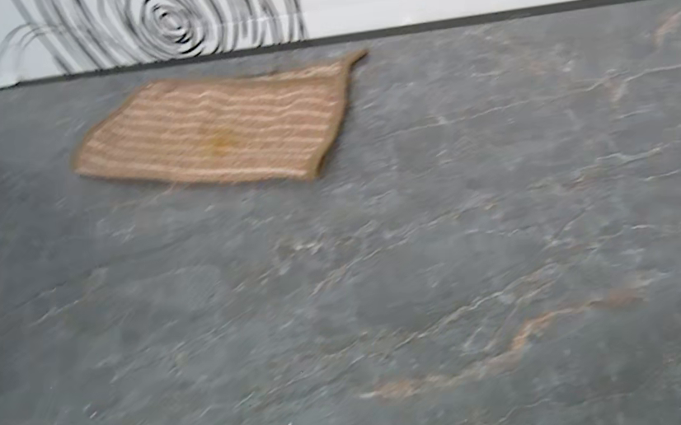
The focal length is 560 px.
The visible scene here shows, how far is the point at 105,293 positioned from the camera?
0.456 meters

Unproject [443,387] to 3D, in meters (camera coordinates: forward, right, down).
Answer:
(0.307, 0.060, 0.093)

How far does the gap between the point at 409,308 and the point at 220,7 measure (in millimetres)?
406

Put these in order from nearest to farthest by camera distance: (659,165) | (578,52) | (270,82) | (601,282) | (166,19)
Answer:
(601,282), (659,165), (578,52), (270,82), (166,19)

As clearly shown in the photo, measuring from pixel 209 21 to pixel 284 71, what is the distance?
140 mm

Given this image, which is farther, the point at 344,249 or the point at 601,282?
the point at 344,249

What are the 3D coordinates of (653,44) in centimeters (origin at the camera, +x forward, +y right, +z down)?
(39.9, 24.8, -12.5)

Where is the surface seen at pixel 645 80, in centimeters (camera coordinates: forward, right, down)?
(37.9, 23.0, -9.4)

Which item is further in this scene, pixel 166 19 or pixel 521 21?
pixel 166 19

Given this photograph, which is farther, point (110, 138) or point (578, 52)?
point (110, 138)

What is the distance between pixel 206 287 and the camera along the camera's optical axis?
0.421m

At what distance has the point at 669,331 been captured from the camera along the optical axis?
0.271 m

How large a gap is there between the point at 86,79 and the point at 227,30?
15.7cm

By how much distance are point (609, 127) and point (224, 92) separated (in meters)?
0.343

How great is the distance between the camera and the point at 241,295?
0.404m

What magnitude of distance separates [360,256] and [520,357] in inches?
5.15

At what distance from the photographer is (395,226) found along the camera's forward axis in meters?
0.388

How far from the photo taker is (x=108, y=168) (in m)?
0.534

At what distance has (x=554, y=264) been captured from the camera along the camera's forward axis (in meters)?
0.323

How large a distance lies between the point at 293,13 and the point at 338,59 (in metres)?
0.103

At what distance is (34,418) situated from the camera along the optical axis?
0.409 metres

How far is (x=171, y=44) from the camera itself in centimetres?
67.2

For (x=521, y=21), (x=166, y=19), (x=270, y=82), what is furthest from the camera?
(x=166, y=19)
